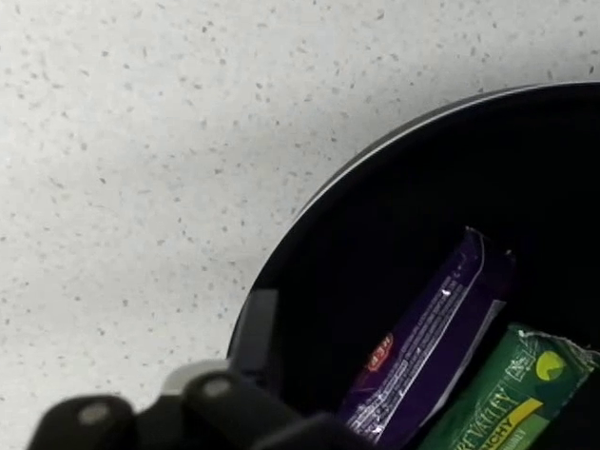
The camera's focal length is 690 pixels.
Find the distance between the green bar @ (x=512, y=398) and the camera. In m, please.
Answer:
~0.319 m
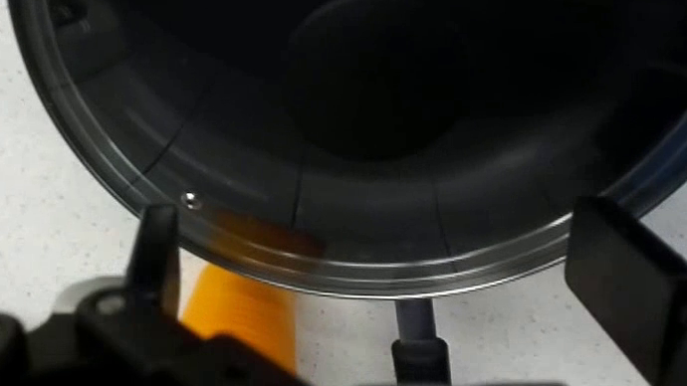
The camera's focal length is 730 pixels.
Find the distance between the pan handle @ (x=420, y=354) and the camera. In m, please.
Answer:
~0.360 m
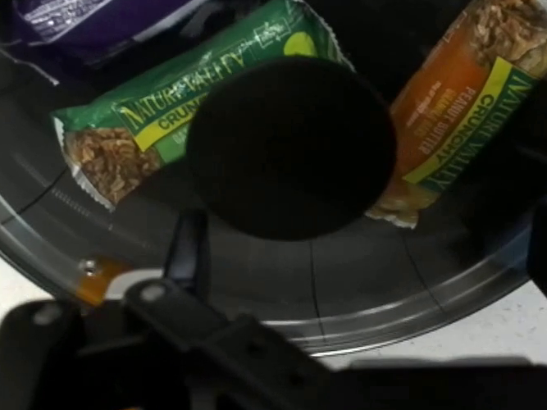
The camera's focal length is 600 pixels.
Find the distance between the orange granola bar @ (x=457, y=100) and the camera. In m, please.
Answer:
~0.249 m
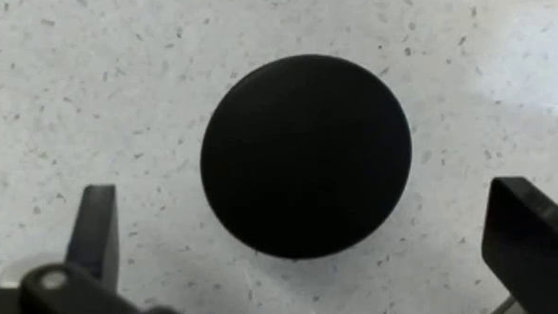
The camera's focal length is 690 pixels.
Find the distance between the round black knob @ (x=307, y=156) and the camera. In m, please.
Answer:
~0.188 m
